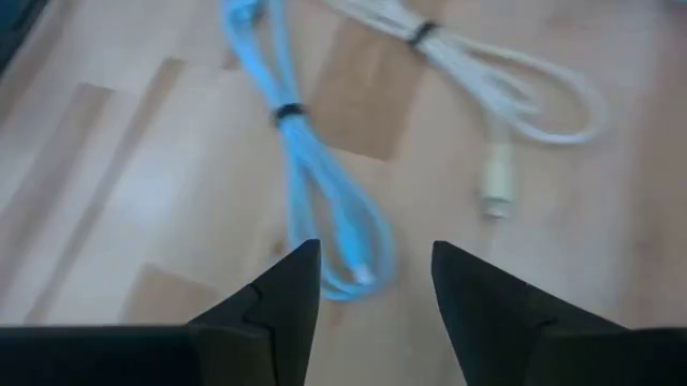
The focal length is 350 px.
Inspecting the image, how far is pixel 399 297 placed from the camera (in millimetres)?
132

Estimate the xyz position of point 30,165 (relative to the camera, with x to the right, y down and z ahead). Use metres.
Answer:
(-0.161, -0.015, 0.178)

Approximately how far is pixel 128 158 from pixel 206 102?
0.154ft

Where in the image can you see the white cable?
[516,91]

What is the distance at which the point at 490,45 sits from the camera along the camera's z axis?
0.15 metres

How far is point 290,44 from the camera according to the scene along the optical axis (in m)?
0.17

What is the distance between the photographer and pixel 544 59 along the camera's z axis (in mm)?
151

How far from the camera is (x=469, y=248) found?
5.23 inches

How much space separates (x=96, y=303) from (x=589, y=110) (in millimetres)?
223

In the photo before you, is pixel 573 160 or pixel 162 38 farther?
pixel 162 38

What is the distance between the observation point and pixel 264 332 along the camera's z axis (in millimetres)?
56

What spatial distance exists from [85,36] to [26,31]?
3.9 centimetres

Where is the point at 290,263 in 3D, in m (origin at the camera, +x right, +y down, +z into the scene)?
(-0.013, 0.017, 0.086)

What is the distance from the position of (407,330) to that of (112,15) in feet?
0.76

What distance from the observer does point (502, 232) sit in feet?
0.44

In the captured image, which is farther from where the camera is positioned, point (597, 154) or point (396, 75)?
point (396, 75)

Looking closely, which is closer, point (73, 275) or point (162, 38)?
point (73, 275)

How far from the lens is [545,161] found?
0.14m

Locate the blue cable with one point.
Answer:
[349, 233]
